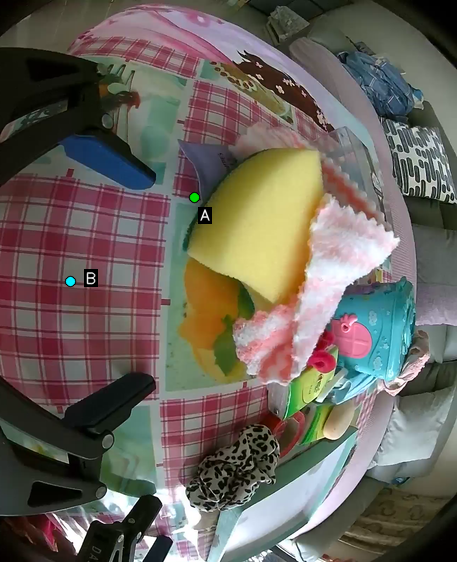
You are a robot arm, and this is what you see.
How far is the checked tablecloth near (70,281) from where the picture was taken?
9.1 cm.

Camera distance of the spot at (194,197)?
12.5 cm.

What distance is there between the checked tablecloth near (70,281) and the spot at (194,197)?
8.6 cm.

